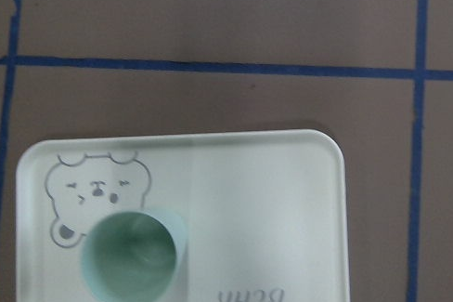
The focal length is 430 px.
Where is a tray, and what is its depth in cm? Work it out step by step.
Location: (258, 196)
Edge pixels: (17, 232), (345, 232)
Apparent size = 345 − 17 = 328 px
True size ≈ 31.1 cm
Depth = focal length × true size ÷ apparent size = 430 × 31.1 ÷ 328 = 40.8 cm
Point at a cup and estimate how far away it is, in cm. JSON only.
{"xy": [135, 249], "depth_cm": 40.5}
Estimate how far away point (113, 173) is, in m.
0.413
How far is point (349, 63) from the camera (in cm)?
41.4
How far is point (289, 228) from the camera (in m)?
0.404
